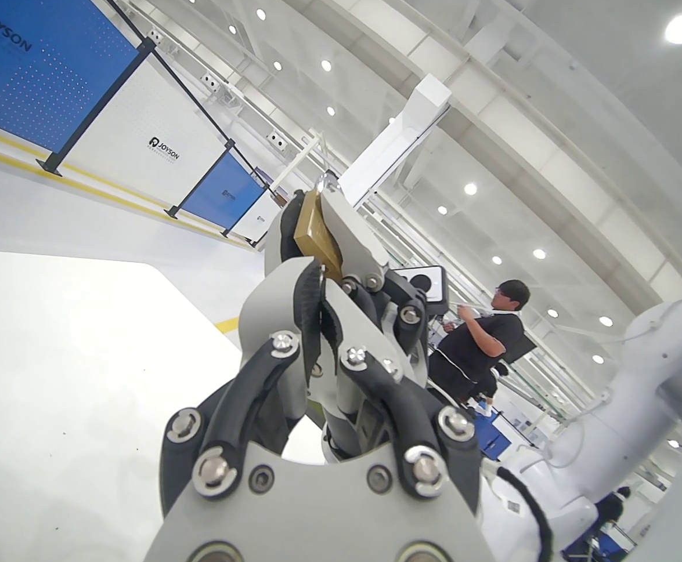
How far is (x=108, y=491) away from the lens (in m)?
0.230

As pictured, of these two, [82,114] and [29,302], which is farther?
[82,114]

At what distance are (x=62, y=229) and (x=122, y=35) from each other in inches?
51.25

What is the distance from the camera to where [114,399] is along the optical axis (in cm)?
30.5

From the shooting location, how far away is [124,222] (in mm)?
2113

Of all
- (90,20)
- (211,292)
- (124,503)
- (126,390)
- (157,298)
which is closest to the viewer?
(124,503)

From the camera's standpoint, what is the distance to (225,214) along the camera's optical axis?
4187mm

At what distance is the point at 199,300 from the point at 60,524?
221.8cm

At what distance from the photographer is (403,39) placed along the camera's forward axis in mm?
5841

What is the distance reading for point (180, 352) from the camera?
1.530 ft

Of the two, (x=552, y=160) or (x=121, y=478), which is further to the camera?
(x=552, y=160)

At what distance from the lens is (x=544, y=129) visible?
5.947 m

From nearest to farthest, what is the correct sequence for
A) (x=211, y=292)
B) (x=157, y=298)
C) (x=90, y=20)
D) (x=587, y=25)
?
1. (x=157, y=298)
2. (x=90, y=20)
3. (x=211, y=292)
4. (x=587, y=25)

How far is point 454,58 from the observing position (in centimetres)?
588.6

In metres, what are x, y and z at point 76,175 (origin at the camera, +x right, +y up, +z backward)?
(-2.071, 0.831, -1.981)

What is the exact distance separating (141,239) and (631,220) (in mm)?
9049

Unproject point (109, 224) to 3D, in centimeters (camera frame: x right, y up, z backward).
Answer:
(-169.7, 41.9, -190.9)

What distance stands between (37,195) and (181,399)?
1.989 metres

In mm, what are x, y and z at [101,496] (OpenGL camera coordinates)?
(-218, -197, -221)

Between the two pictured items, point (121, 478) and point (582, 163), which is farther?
point (582, 163)

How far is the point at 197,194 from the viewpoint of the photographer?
11.008 feet

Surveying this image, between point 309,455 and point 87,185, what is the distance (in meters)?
2.699

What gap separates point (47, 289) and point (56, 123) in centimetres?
223.5
